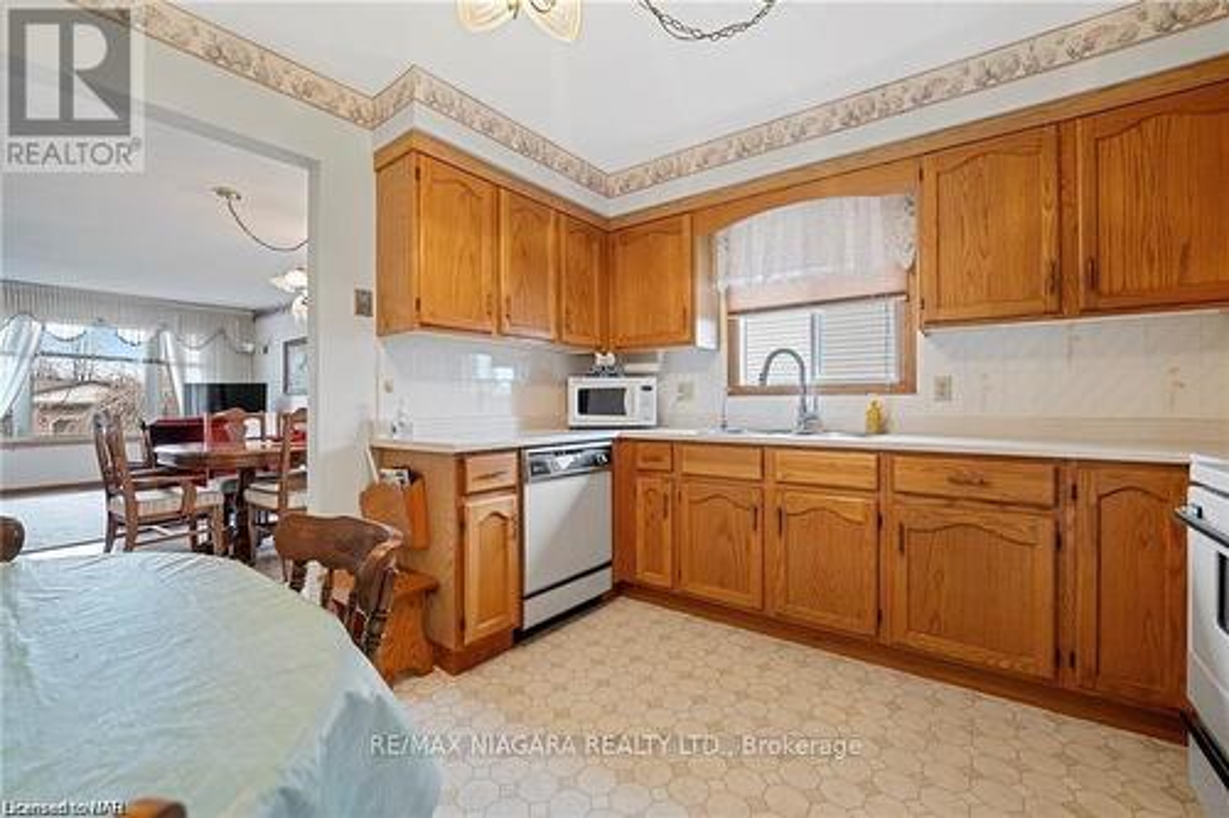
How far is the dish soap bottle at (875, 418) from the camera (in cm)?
270.3
